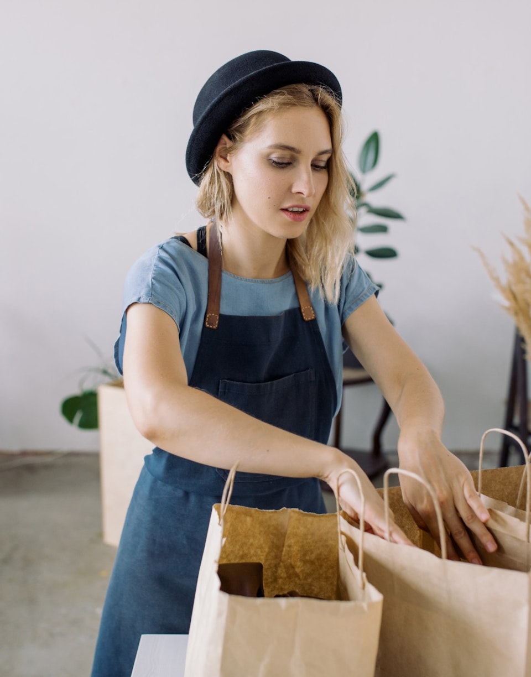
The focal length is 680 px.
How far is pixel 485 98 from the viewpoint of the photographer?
3555 millimetres

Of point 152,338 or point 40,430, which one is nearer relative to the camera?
point 152,338

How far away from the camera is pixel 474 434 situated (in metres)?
3.93

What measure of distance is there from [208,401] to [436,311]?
2999 mm

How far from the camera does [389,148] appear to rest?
359 cm

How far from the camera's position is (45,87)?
338cm

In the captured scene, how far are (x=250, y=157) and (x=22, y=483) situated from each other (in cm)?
282

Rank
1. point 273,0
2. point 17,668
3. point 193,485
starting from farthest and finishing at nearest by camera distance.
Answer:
point 273,0 > point 17,668 > point 193,485

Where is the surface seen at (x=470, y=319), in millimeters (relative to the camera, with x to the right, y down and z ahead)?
(1144, -106, 3803)

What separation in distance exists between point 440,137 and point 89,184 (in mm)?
1843

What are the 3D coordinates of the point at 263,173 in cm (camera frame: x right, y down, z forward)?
(0, -29, 121)

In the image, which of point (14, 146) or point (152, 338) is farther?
point (14, 146)

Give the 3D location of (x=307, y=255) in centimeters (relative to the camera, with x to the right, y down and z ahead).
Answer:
(9, -17, 140)

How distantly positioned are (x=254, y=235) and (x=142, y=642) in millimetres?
743

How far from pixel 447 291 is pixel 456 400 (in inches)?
24.9

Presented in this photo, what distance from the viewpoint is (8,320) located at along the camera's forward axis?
3609mm

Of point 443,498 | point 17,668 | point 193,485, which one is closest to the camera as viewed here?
point 443,498

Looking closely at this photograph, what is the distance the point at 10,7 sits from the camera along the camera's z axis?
3.28 m

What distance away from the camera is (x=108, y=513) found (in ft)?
9.59

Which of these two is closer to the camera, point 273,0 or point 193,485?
point 193,485

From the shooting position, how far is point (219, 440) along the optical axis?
934 mm

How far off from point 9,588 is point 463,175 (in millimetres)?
2920

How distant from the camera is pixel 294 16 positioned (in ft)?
11.2
